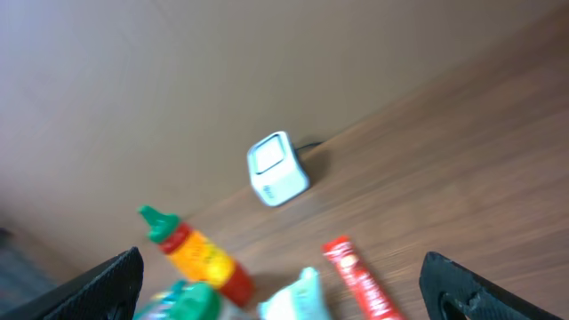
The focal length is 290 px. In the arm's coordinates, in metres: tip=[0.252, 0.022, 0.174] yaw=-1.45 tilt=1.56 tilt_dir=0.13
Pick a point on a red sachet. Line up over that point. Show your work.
Red sachet: pixel (376, 305)
Going straight down, the gripper lands: below the picture
Error right in the picture ≈ -0.021 m
Error up in the picture ≈ 0.104 m
Picture right, in the arm's axes = (cos(yaw), sin(yaw)) = (cos(-1.45), sin(-1.45)) = (0.121, -0.993)
Picture up, in the arm's axes = (-sin(yaw), cos(yaw)) = (0.993, 0.121)
Move = error right * picture right + error up * picture up = -0.021 * (0.121, -0.993) + 0.104 * (0.993, 0.121) = (0.101, 0.033) m
Target = tip + move = (0.252, 0.022) + (0.101, 0.033) = (0.353, 0.055) m
Length of the move = sqrt(0.101^2 + 0.033^2) = 0.106 m
Lined up before moving (within 0.02 m)? 0.106 >= 0.02, so no
